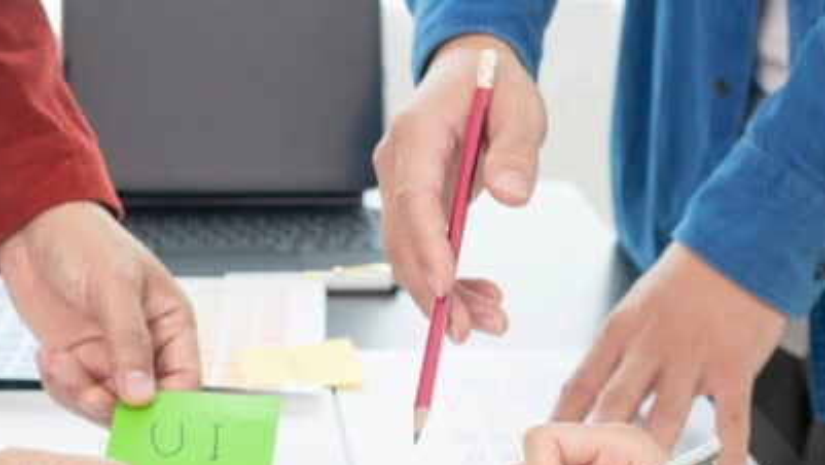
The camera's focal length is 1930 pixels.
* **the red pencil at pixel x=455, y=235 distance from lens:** 82.4cm
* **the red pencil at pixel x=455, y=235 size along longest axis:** 16.8cm
